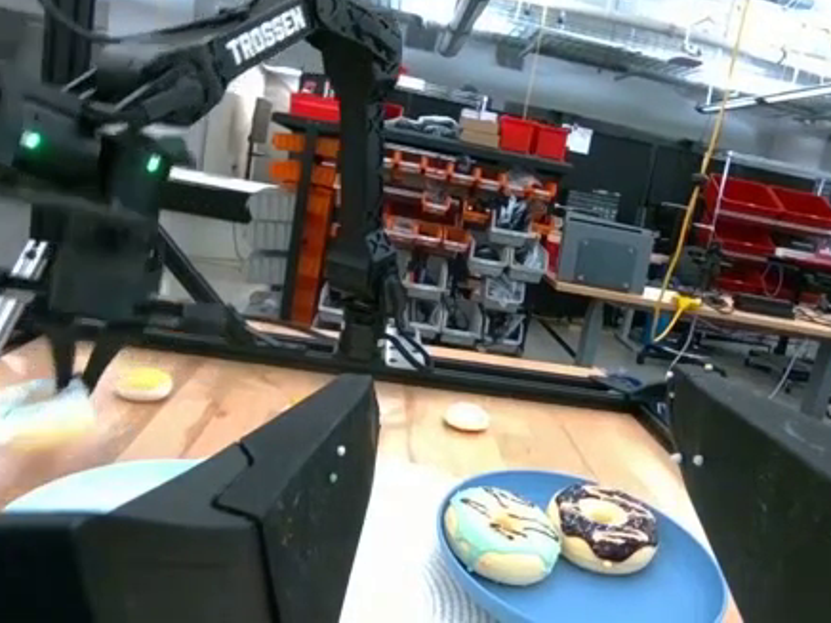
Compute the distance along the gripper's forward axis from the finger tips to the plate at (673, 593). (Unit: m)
about 0.214 metres
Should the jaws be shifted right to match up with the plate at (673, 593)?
yes
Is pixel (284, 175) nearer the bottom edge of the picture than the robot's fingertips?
no
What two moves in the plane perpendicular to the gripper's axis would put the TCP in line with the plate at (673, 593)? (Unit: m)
0.128 metres right / 0.282 metres down
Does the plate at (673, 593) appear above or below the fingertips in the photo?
below
